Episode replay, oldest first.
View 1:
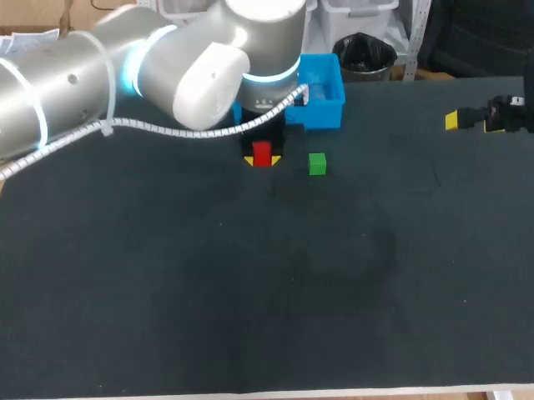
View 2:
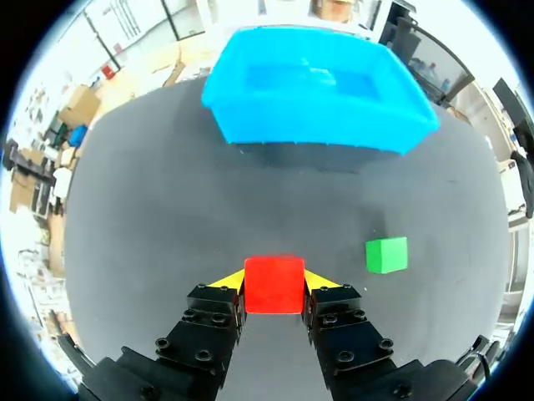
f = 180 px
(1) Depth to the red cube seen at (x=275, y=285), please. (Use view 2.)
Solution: It's about 91 mm away.
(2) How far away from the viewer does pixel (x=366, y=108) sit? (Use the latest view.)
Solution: Roughly 111 mm from the viewpoint.
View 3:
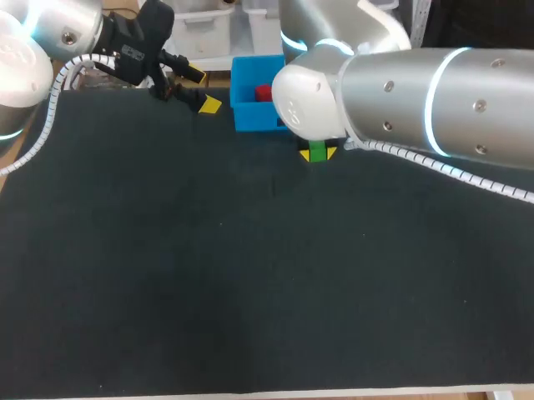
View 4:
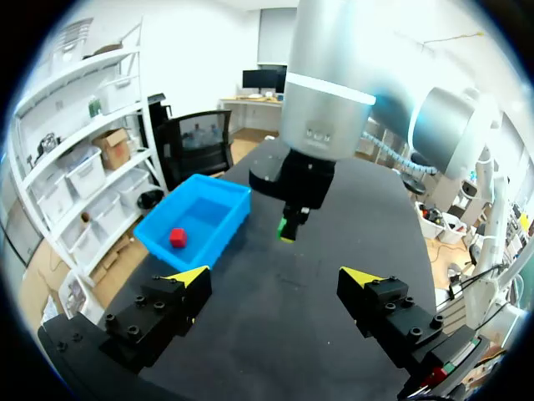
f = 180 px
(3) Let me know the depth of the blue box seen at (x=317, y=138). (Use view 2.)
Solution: It's about 168 mm away.
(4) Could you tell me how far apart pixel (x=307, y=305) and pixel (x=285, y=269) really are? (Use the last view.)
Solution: It comes to 83 mm.
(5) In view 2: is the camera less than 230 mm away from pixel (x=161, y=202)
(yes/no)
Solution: Yes.
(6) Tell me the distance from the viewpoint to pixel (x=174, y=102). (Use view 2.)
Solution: Somewhere near 203 mm.
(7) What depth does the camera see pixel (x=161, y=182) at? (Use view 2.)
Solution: I'd estimate 170 mm.
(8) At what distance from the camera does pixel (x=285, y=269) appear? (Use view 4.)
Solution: Maybe 322 mm.
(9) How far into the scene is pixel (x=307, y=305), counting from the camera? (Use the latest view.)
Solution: 267 mm, roughly.
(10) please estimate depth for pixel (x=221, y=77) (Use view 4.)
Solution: About 2096 mm.
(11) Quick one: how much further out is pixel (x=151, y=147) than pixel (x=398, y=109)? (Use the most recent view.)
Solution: It's 979 mm farther away.
